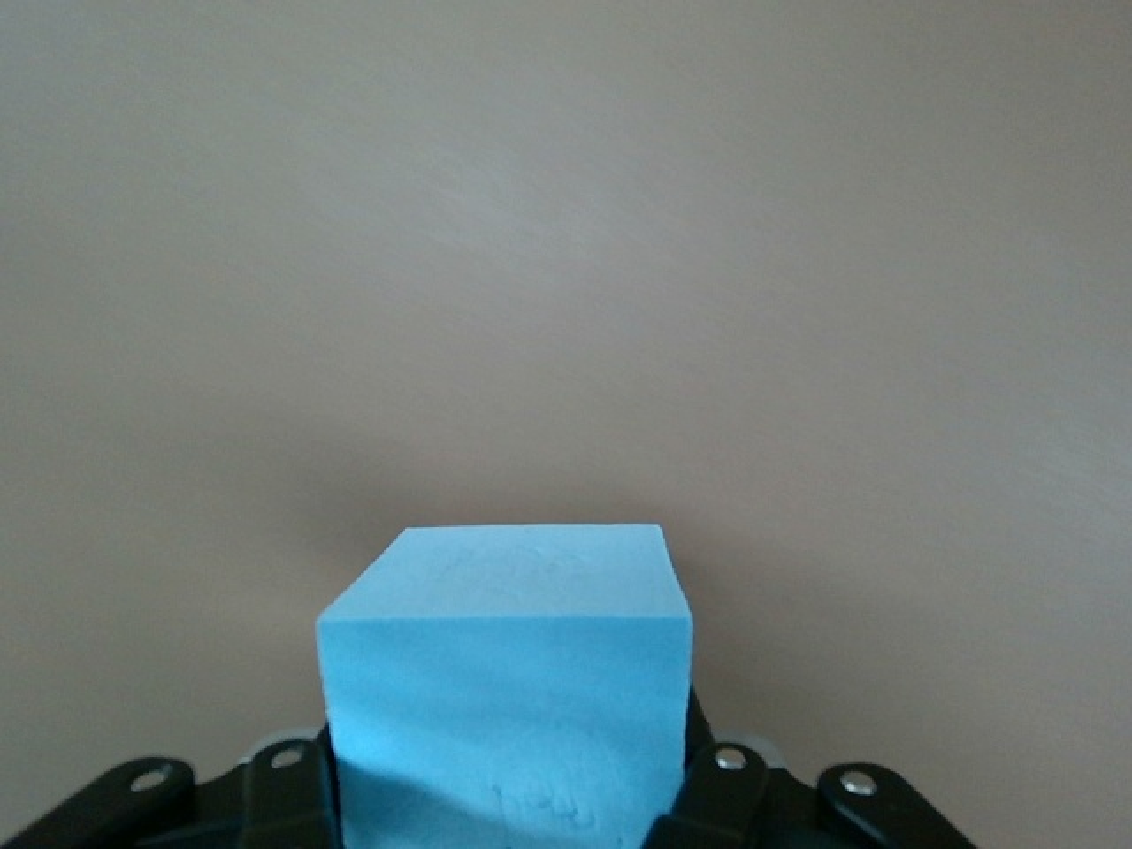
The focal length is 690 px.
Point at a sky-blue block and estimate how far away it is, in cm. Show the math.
Pixel: (504, 664)
Opposite edges: (324, 687), (688, 687)
Apparent size = 688 - 324 = 364 px
Physical size ~ 6.0 cm
Distance from the camera = focal length * physical size / apparent size = 690 * 6.0 / 364 = 11.4 cm
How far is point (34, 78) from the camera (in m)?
0.242
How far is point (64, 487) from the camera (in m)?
0.259
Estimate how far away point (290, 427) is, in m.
0.256
